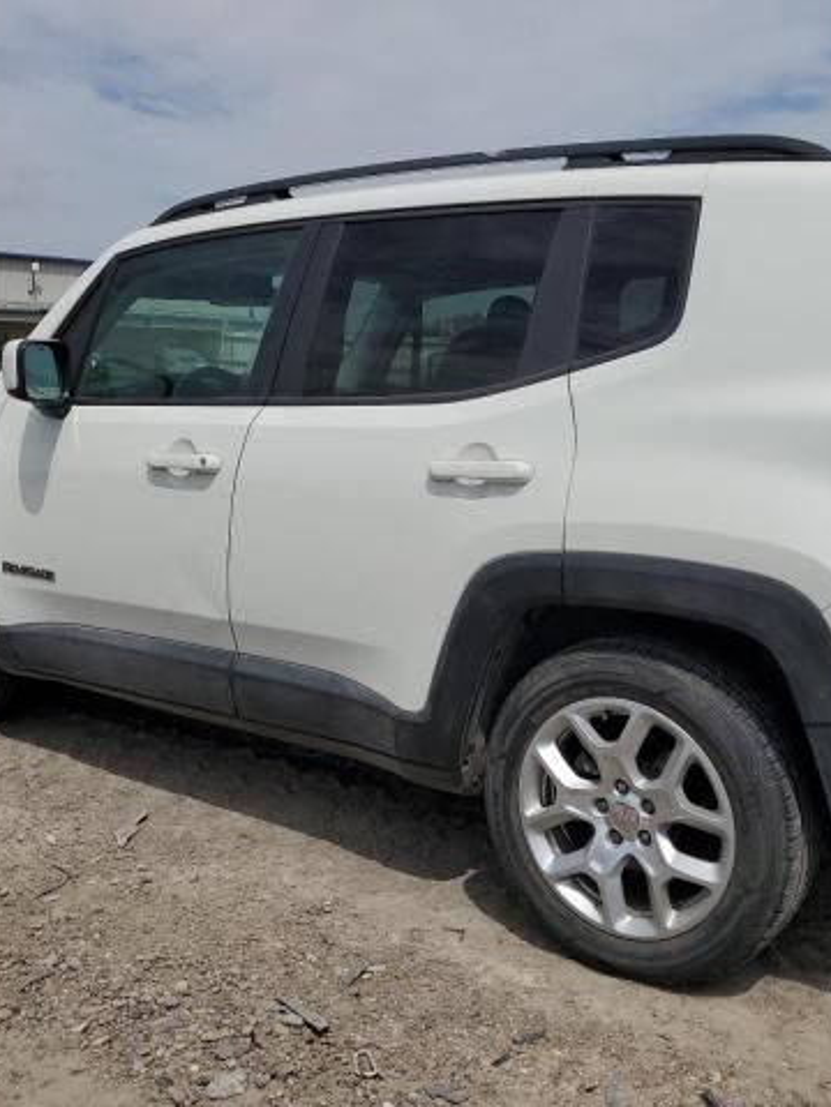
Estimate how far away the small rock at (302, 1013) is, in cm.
273.0
